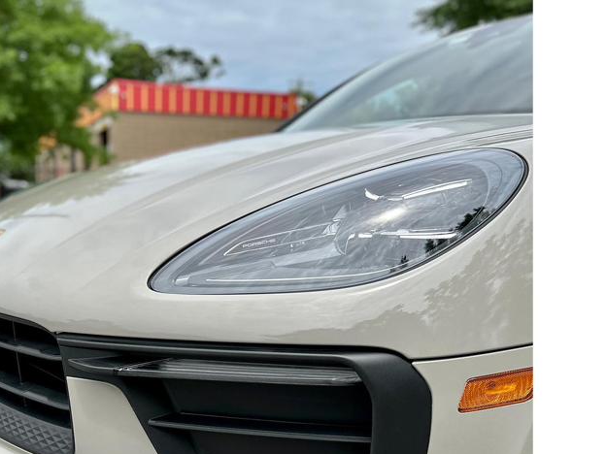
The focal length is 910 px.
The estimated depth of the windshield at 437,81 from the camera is 2656 millimeters.
